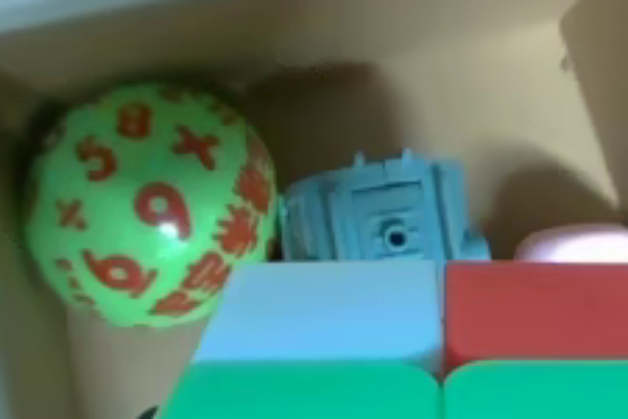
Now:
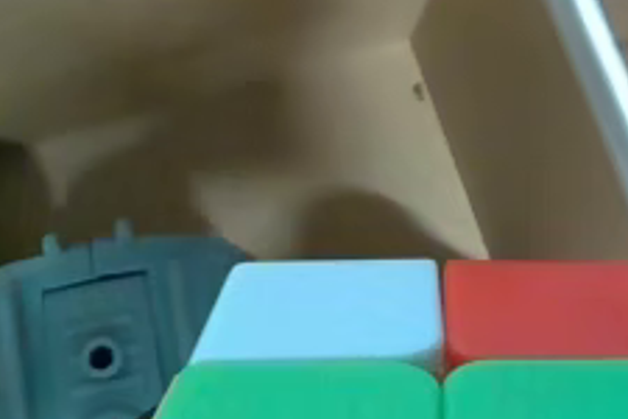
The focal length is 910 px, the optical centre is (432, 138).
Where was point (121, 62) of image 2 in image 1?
[369, 32]
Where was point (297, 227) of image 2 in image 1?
[471, 167]
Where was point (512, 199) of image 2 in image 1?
out of view
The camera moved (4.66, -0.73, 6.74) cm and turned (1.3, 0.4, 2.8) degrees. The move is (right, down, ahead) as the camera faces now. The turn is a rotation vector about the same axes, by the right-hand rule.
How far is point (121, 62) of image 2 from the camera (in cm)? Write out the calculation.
Match in image 1: (369, 32)
Lens distortion: small
Corrected for the turn = (369, 32) rotated by (-1.3, -0.4, -2.8) degrees = (358, 56)
Shift in x = 358 - 121 = 237 px
Pixels from centre = 358 - 432 = -74 px
Depth = (focal length * move right - pixels from centre * move ahead) / shift = (910 * 4.66 - (-74) * 6.74) / 237 = (4240.6 - (-498.76)) / 237 = 4739.36 / 237 = 20.0 cm
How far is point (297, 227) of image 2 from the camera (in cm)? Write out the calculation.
Match in image 1: (471, 167)
Lens distortion: small
Corrected for the turn = (471, 167) rotated by (-1.3, -0.4, -2.8) degrees = (467, 186)
Shift in x = 467 - 297 = 170 px
Pixels from centre = 467 - 432 = 35 px
Depth = (focal length * move right - pixels from centre * move ahead) / shift = (910 * 4.66 - 35 * 6.74) / 170 = (4240.6 - 235.9) / 170 = 4004.7 / 170 = 23.6 cm
